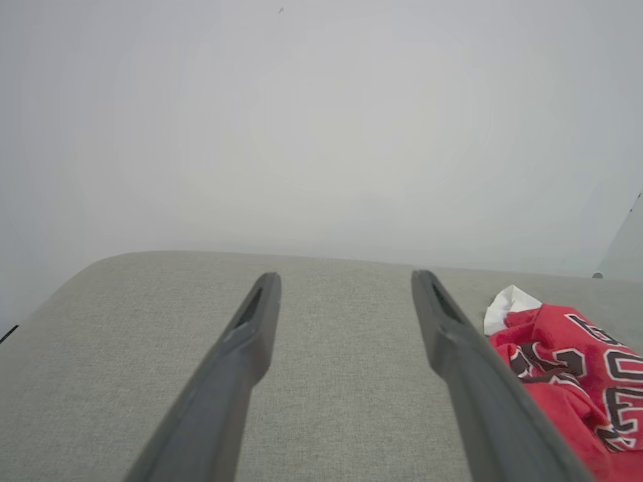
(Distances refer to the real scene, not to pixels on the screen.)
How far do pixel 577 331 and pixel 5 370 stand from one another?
0.52m

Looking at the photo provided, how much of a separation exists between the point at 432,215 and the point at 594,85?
0.38 m

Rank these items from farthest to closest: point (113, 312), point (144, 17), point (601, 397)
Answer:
point (144, 17)
point (113, 312)
point (601, 397)

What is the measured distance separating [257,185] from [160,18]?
11.11 inches

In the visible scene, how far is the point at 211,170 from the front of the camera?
0.58m

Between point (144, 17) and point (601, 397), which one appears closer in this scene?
point (601, 397)

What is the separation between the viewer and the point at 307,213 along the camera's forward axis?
63.0 cm

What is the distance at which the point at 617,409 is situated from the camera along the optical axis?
0.23 meters

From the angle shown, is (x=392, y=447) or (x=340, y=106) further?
(x=340, y=106)

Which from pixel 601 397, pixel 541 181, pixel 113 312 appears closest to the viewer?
pixel 601 397

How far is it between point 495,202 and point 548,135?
157 millimetres

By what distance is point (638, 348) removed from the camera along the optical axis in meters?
0.37

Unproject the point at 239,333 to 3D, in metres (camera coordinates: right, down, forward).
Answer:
(-0.020, 0.023, 0.081)

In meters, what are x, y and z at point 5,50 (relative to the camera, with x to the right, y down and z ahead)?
(-0.471, -0.284, 0.485)

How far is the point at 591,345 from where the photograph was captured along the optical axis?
9.74 inches

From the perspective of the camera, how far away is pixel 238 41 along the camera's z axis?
49.2 centimetres

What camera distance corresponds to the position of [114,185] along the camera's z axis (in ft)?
1.93

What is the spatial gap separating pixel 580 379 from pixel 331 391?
0.695 ft

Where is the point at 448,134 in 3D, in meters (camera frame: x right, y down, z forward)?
(0.229, -0.191, 0.571)

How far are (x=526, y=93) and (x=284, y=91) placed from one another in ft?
1.39

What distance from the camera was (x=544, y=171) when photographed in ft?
2.01

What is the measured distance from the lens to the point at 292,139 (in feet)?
1.85
